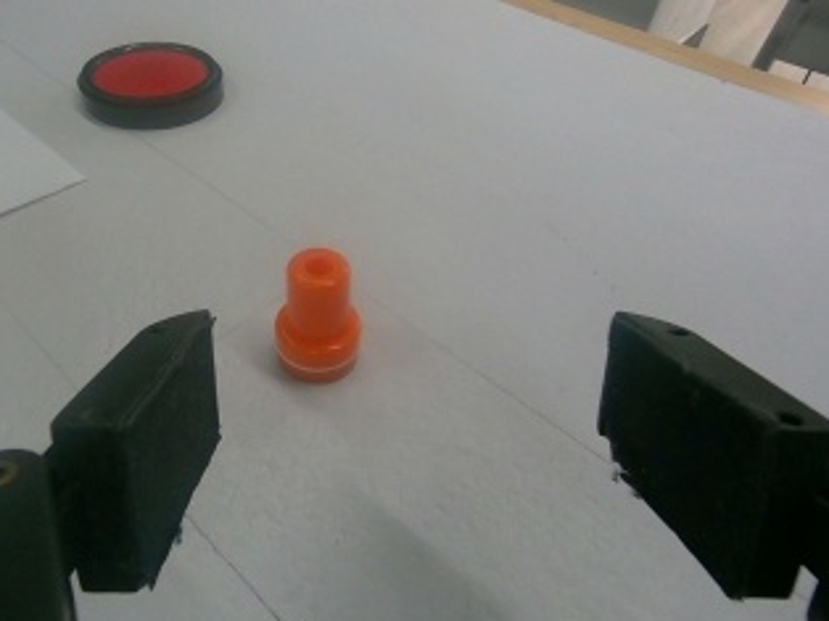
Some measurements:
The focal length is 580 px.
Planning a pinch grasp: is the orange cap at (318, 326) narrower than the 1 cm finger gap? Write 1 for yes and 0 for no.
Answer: 0
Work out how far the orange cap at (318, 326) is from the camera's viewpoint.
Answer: It's 0.165 m away.
